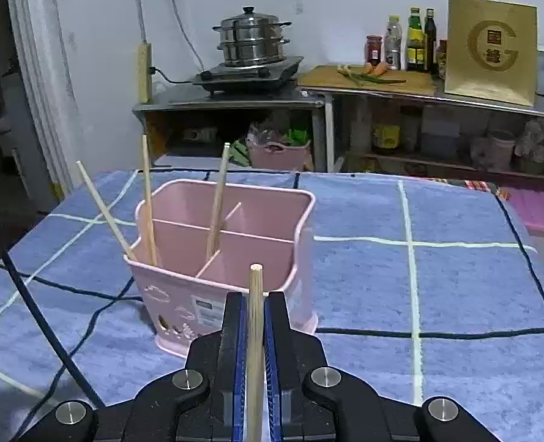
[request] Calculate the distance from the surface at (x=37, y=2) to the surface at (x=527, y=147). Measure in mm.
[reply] Approximately 1850 mm.
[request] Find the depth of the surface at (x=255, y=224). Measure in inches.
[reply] 13.5 in.
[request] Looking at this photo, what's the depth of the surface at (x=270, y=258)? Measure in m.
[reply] It's roughly 0.295 m from the lens.
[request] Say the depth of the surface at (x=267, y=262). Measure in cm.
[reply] About 29.8 cm from the camera.
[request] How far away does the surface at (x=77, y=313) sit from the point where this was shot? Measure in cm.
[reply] It's about 38.6 cm away.
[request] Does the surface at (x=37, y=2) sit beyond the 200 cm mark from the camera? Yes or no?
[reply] No
